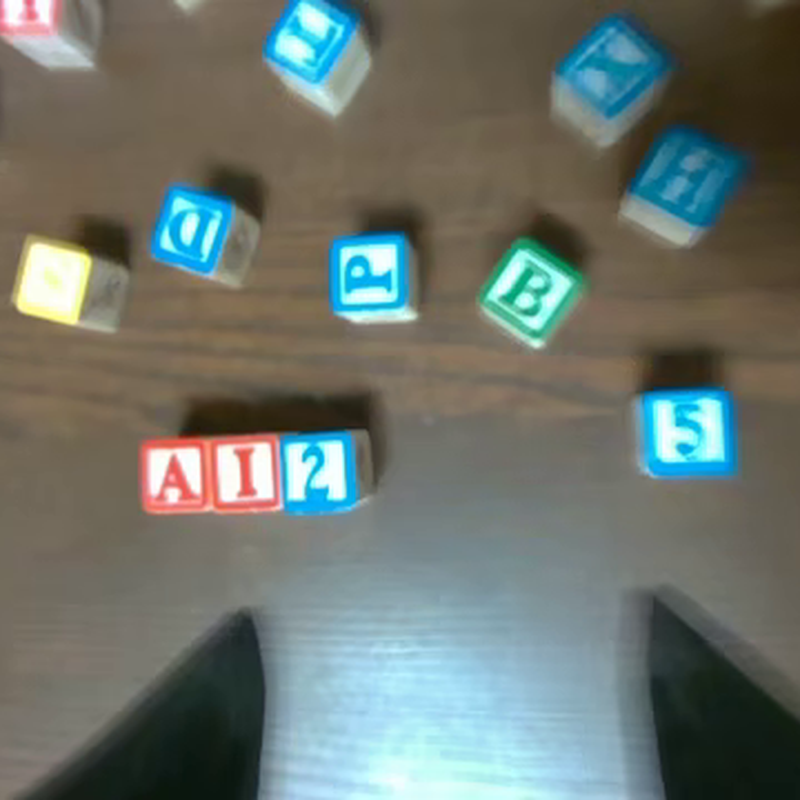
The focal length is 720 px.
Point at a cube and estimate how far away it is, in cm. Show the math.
Location: (532, 292)
Edges: (504, 330), (557, 256)
Span in pixels = sqrt((557 - 504)^2 + (330 - 256)^2) = 91 px
Physical span ≈ 3.4 cm
Depth = focal length * physical span / span in pixels = 720 * 3.4 / 91 = 26.9 cm
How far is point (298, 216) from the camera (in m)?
0.318
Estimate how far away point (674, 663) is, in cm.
8.3
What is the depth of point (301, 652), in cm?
31.2
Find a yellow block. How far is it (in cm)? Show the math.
Location: (52, 285)
Edges: (44, 316), (61, 243)
Span in pixels = sqrt((61 - 44)^2 + (316 - 243)^2) = 75 px
Physical span ≈ 3.2 cm
Depth = focal length * physical span / span in pixels = 720 * 3.2 / 75 = 30.7 cm
